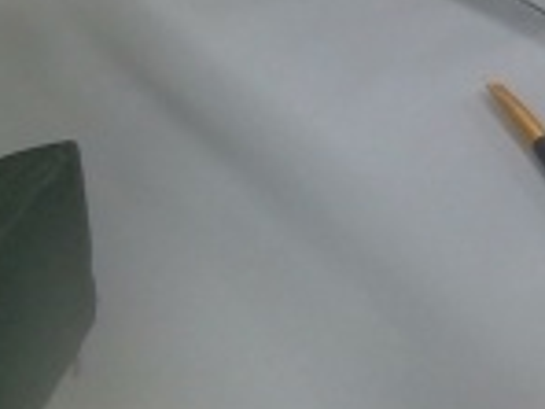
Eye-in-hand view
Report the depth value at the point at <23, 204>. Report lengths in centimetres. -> 7.5cm
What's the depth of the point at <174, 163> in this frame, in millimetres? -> 282mm
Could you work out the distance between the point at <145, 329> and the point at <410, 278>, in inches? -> 2.9in
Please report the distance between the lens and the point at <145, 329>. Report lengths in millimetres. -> 232mm
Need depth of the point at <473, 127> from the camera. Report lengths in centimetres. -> 26.5cm
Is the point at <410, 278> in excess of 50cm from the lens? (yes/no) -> No
